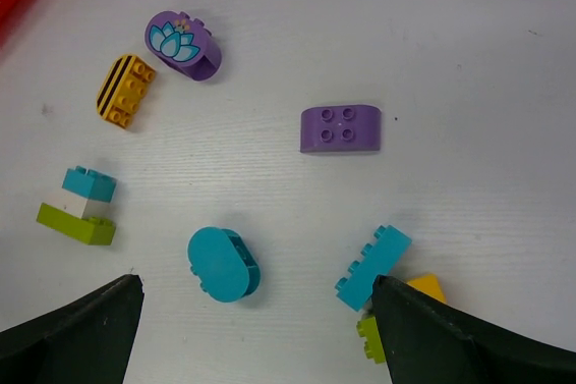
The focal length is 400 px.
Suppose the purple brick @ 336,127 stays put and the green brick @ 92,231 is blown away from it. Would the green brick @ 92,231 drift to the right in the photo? no
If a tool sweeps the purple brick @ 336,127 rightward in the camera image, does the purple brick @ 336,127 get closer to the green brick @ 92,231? no
